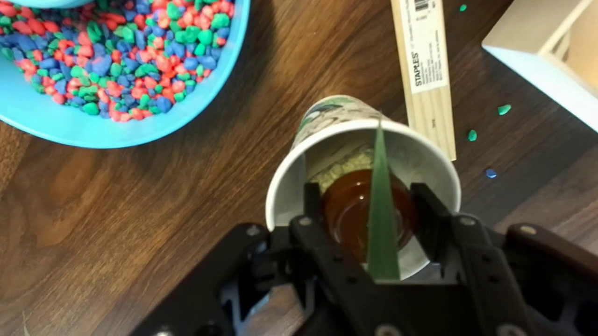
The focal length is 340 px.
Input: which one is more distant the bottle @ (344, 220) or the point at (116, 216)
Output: The point at (116, 216) is the farther one.
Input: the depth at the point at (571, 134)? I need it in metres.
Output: 0.258 m from the camera.
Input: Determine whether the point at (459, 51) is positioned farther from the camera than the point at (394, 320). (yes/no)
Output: yes
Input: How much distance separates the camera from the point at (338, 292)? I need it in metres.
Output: Looks like 0.083 m.
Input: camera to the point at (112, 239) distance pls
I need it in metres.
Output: It's roughly 0.296 m from the lens.
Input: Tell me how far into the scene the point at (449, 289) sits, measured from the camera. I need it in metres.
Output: It's roughly 0.094 m from the lens.
